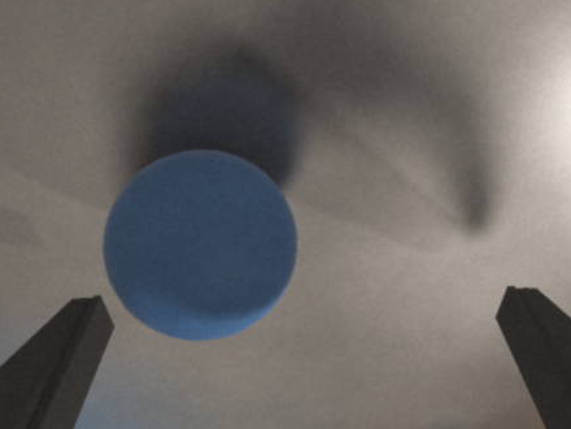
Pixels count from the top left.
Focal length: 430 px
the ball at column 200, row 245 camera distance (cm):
7.4
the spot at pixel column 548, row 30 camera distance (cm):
8.1
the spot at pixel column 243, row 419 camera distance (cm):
19.0
